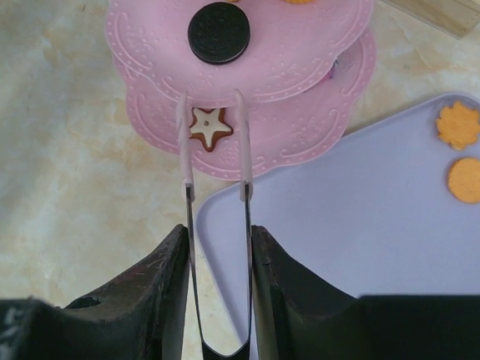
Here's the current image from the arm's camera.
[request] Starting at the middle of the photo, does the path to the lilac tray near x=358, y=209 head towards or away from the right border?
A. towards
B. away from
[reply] A.
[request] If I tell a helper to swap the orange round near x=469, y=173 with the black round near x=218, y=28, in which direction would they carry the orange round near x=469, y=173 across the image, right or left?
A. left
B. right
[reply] A.
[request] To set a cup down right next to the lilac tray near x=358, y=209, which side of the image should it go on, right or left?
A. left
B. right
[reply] B.
